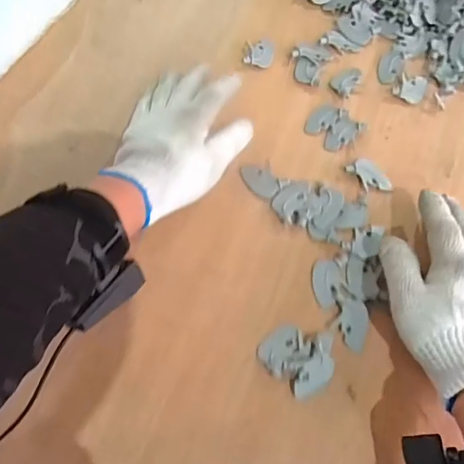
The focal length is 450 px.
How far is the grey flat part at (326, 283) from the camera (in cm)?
40.9
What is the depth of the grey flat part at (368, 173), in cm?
45.1
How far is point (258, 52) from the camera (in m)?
0.51
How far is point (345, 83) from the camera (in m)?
0.50
